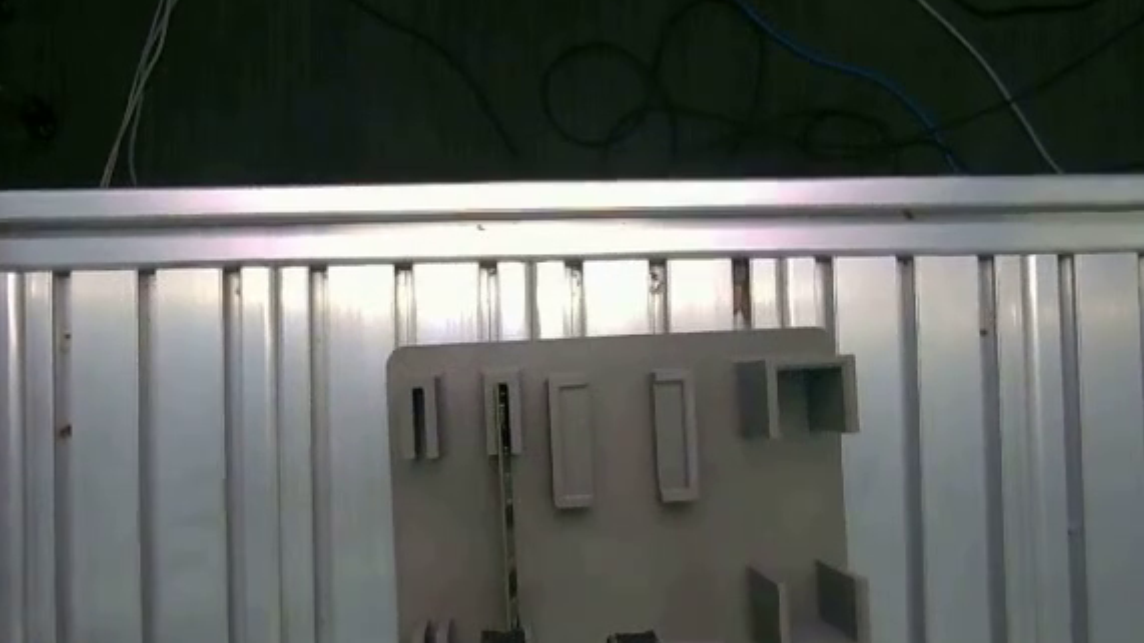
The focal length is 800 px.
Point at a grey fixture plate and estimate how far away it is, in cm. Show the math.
Location: (684, 515)
Edges: (399, 588), (844, 564)
Apparent size = √((844 − 399)² + (588 − 564)²) = 446 px
True size ≈ 20.4 cm
Depth = focal length × true size / apparent size = 800 × 20.4 / 446 = 36.6 cm
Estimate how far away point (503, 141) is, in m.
1.204
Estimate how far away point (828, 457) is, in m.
0.366
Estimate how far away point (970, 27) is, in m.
1.239
